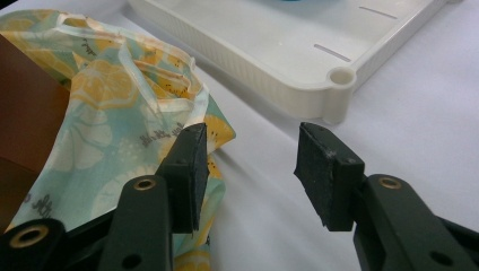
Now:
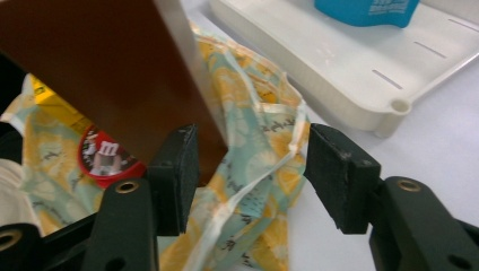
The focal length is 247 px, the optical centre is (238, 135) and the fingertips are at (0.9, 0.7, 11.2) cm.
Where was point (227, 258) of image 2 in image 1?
out of view
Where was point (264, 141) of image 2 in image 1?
[142, 153]
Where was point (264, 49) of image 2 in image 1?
[186, 39]
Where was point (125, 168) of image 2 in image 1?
out of view
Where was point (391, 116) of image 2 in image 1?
[333, 93]
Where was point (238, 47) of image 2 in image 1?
[146, 40]
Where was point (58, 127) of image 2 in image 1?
out of view
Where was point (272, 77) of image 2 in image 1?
[185, 68]
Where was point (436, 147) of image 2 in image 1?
[401, 125]
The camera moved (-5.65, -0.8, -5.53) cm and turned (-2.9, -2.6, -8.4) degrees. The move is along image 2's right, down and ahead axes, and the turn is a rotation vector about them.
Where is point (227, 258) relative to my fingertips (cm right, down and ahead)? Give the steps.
In image 1: out of view, so can't triangulate
Estimated depth: about 14.5 cm
Right of the camera = (x - centre x) * depth / focal length = (227 - 238) * 14.5 / 247 = -0.6 cm
Down from the camera = (y - centre y) * depth / focal length = (258 - 135) * 14.5 / 247 = 7.2 cm
Offset = (right, down, depth) - fingertips = (-0.6, 7.2, 14.5) - (0.9, 0.7, 11.2) = (-1.5, 6.5, 3.3) cm
If I closed now, would that point be between the fingertips? no
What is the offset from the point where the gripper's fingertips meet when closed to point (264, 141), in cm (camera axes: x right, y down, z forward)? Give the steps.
In image 1: (142, 153)
Lens distortion: small
Without the rotation = (142, 153) rotated by (2.9, 2.6, 8.4) degrees = (154, 127)
Parallax in x = 154 - 264 = -110 px
Pixels from centre = 154 - 238 = -84 px
Depth = (focal length * move right - pixels from centre * move ahead) / parallax = (247 * (-5.65) - (-84) * (-5.53)) / (-110) = (-1395.55 - 464.52) / (-110) = -1860.07 / (-110) = 16.9 cm
Right of the camera = (x - centre x) * depth / focal length = (264 - 238) * 16.9 / 247 = 1.8 cm
Down from the camera = (y - centre y) * depth / focal length = (141 - 135) * 16.9 / 247 = 0.4 cm
Offset = (right, down, depth) - fingertips = (1.8, 0.4, 16.9) - (0.9, 0.7, 11.2) = (0.9, -0.3, 5.7) cm
If I closed now, would that point be between the fingertips? no
